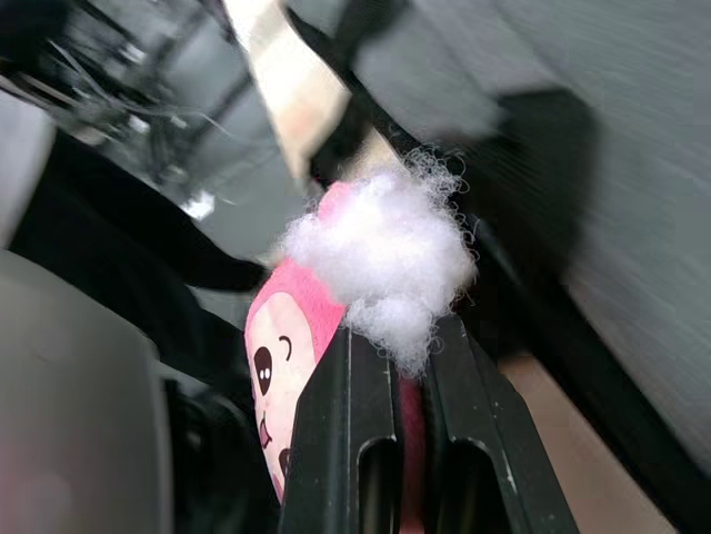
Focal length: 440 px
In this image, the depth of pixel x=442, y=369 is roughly 6.8 centimetres.
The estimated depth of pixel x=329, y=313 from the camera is 9.1 centimetres.
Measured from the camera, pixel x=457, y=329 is 7.5 centimetres away.
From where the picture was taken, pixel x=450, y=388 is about 6.5 centimetres away.
